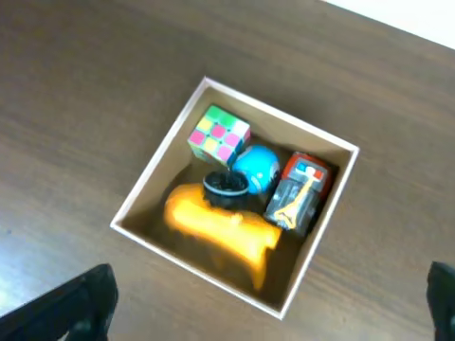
The horizontal offset in the image from the tool tip to the blue ball seen at 258,168 is 8 mm to the left.
The lateral correction needed for the red-orange packet seen at 219,225 is to the left.
Relative to the jaws, the side-to-side position of the container seen at 281,114 is 18 mm to the right.
Measured from the fingertips, the colour cube seen at 220,134 is 297 mm away.
The axial distance from the jaws to the blue ball seen at 258,168 is 262 mm.
The fingertips would draw level with the container seen at 281,114 after a forward move of 267 mm.
